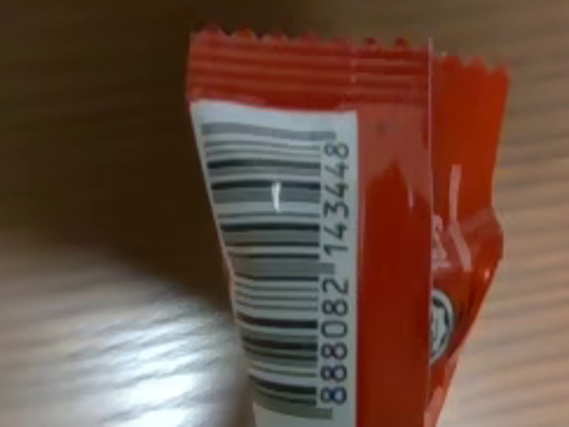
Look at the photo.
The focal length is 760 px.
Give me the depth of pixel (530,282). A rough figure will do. Approximately 125 mm
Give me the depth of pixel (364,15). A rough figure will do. Approximately 110 mm
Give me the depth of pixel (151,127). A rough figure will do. Approximately 110 mm
